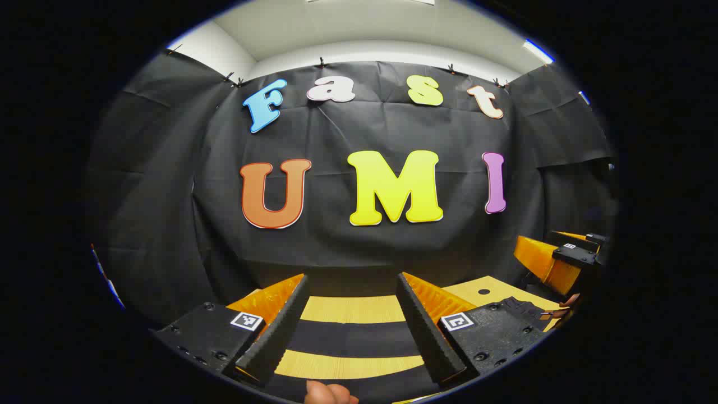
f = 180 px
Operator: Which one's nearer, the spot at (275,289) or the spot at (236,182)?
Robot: The spot at (275,289).
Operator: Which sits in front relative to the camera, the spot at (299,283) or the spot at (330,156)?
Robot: The spot at (299,283).
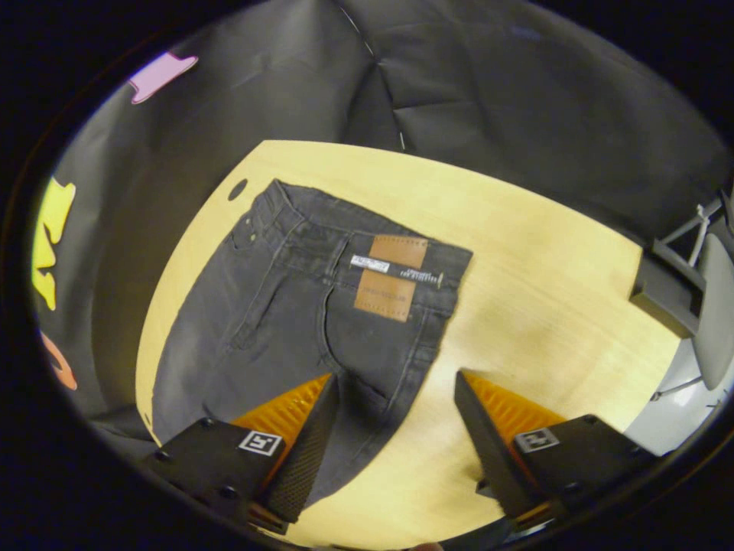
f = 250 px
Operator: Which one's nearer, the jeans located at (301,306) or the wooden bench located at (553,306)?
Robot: The wooden bench.
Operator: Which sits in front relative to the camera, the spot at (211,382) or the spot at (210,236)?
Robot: The spot at (211,382).
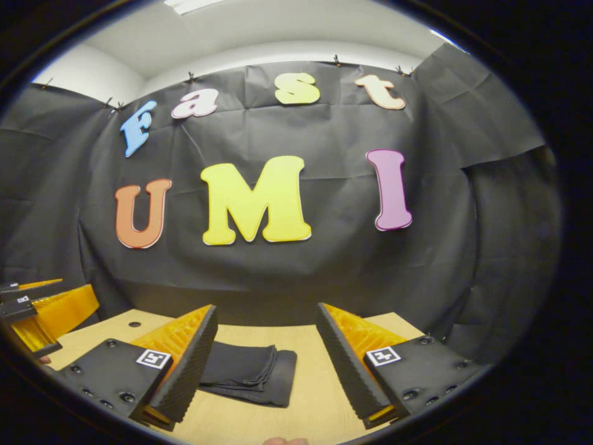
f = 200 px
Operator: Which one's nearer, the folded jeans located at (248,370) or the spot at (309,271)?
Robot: The folded jeans located at (248,370).
